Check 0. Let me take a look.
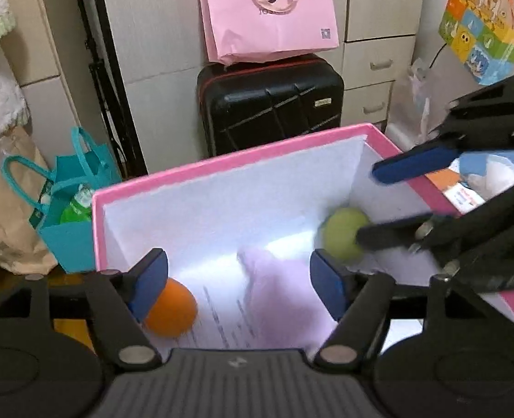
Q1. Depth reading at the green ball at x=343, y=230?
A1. The green ball at x=343, y=230 appears at a camera distance of 27.1 centimeters.

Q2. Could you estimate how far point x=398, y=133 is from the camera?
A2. Along the camera's viewing axis, point x=398, y=133 is 129.3 centimeters out.

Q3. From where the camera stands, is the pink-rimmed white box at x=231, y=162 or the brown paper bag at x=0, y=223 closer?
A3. Depth-wise, of the pink-rimmed white box at x=231, y=162 and the brown paper bag at x=0, y=223, the nearer is the pink-rimmed white box.

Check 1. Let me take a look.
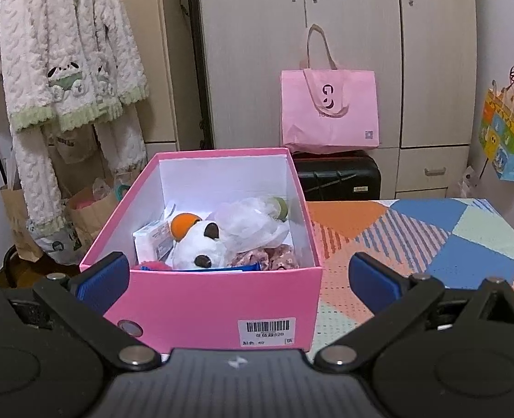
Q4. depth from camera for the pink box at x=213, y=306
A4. Relative to the camera, the pink box at x=213, y=306 sits at a depth of 27.7 centimeters.

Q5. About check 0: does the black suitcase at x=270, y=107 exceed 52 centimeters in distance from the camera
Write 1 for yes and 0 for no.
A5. 1

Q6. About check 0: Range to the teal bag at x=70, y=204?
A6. Seen from the camera, the teal bag at x=70, y=204 lies at a depth of 82.3 centimeters.

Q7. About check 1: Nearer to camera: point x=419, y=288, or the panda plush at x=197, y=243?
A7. The nearer to the camera, of point x=419, y=288 and the panda plush at x=197, y=243, is point x=419, y=288.

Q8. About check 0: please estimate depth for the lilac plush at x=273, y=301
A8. Looking through the camera, the lilac plush at x=273, y=301 is about 23.2 centimeters away.

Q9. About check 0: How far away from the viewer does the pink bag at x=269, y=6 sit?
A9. The depth of the pink bag at x=269, y=6 is 69.6 centimeters.

